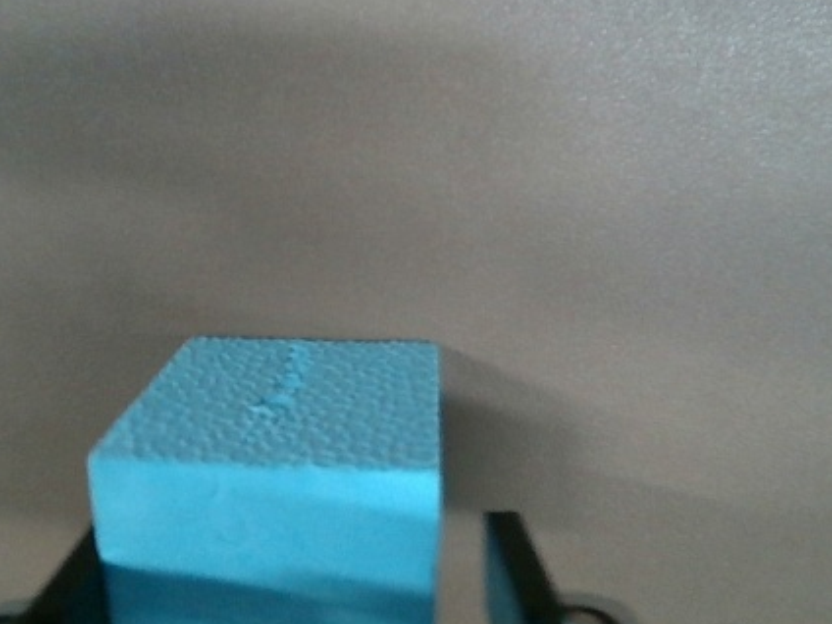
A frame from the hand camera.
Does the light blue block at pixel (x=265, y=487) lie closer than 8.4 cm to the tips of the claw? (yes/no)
Yes
